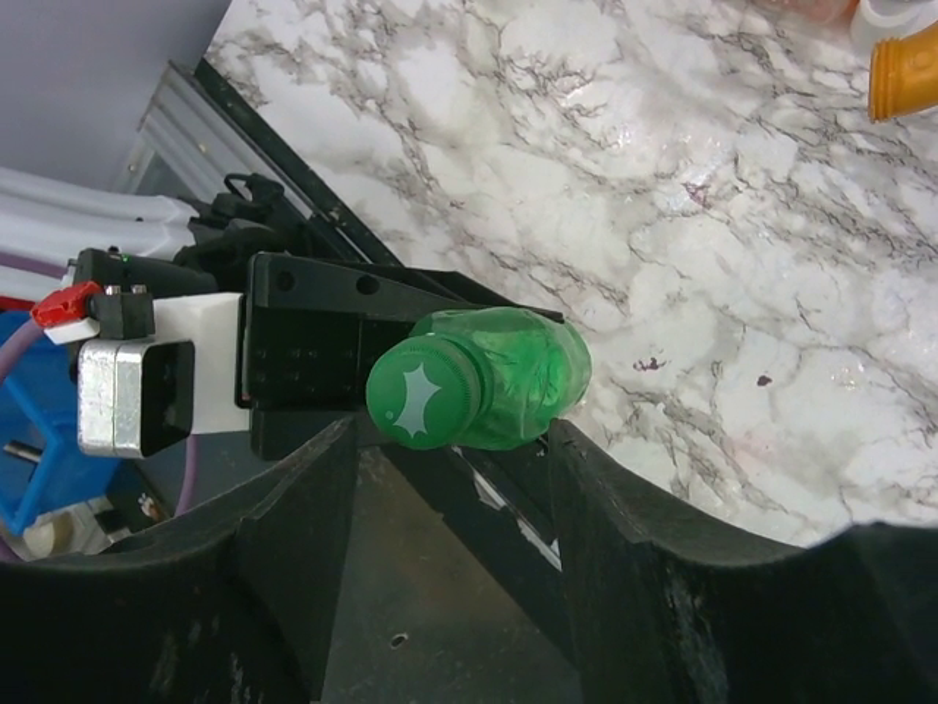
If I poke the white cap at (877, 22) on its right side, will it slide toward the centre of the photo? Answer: yes
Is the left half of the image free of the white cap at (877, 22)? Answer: yes
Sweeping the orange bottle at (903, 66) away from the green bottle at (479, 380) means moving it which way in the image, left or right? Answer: right
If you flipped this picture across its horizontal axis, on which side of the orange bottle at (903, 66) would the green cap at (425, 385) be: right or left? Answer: left
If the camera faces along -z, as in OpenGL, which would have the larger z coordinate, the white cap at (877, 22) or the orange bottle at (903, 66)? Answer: the orange bottle
